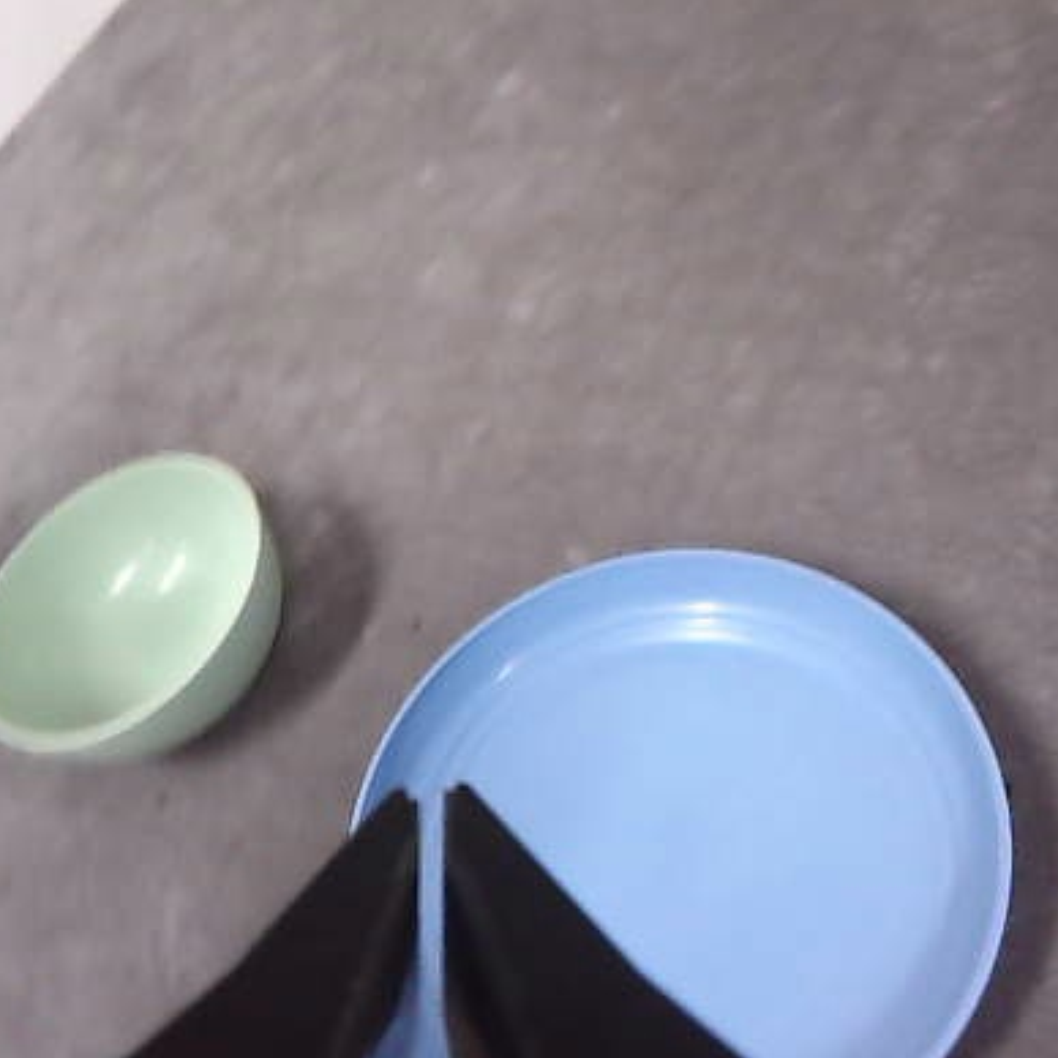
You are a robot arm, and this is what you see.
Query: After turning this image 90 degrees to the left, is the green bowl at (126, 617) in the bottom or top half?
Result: bottom
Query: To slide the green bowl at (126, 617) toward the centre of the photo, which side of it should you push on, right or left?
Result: left
